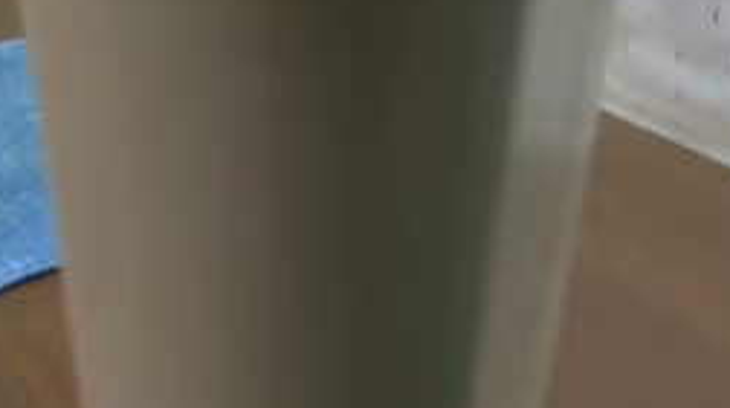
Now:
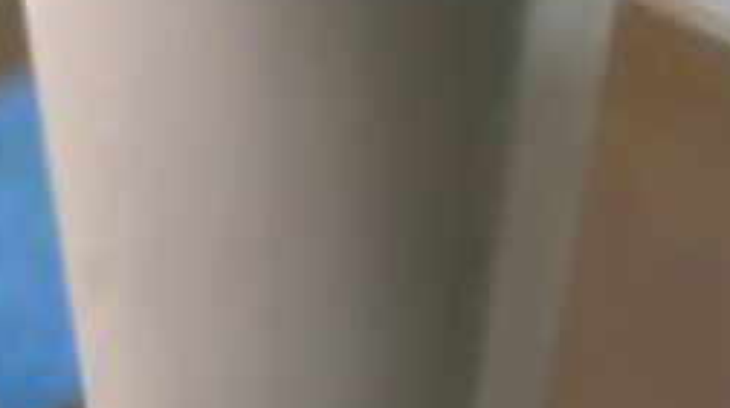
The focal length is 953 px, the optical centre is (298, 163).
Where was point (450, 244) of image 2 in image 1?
on the gripper
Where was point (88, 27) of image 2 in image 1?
moved
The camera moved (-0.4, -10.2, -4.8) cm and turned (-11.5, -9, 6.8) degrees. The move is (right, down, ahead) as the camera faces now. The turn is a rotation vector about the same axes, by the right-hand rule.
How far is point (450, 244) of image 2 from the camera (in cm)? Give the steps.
Same point in image 1: it moves with the camera, so can't triangulate
Depth ≈ 5.0 cm
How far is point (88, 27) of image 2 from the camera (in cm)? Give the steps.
Same point in image 1: it moved, so can't triangulate
Depth ≈ 4.8 cm
